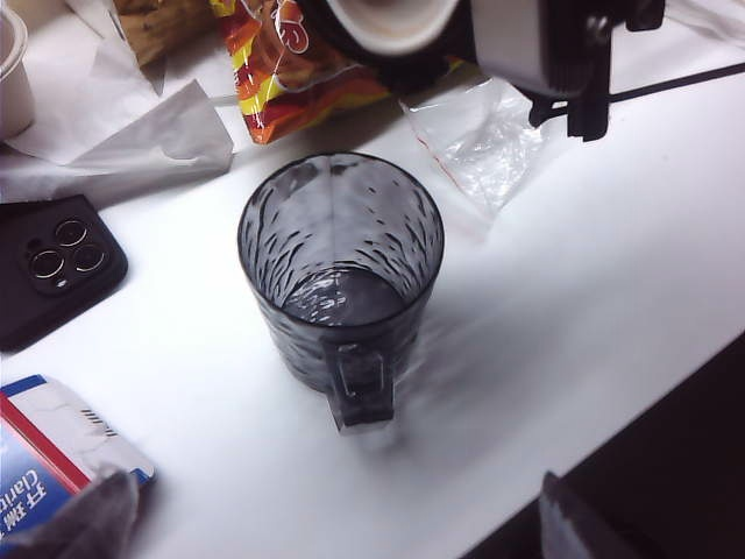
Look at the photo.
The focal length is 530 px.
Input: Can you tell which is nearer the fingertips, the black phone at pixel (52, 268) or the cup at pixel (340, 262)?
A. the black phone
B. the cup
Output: B
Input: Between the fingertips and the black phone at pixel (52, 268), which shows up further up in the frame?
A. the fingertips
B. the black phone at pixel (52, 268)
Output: B
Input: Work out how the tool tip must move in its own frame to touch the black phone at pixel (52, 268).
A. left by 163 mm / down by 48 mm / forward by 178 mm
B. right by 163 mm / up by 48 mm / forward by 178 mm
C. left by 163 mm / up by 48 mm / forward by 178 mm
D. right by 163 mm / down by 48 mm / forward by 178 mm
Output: A
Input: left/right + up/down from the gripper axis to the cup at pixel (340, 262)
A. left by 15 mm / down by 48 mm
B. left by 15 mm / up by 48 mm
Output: A
